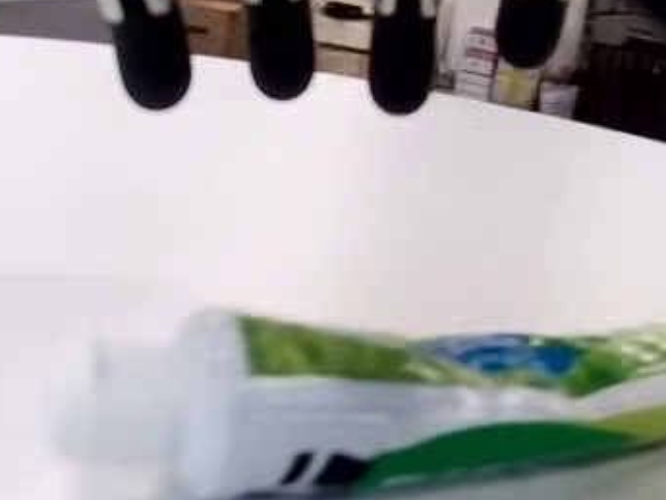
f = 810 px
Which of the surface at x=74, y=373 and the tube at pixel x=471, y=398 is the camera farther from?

surface at x=74, y=373

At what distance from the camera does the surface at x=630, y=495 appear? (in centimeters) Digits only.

13

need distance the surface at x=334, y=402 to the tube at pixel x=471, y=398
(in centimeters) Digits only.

2

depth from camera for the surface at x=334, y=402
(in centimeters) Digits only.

10

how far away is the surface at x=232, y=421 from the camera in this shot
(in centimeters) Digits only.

10

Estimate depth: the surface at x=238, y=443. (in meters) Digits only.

0.10

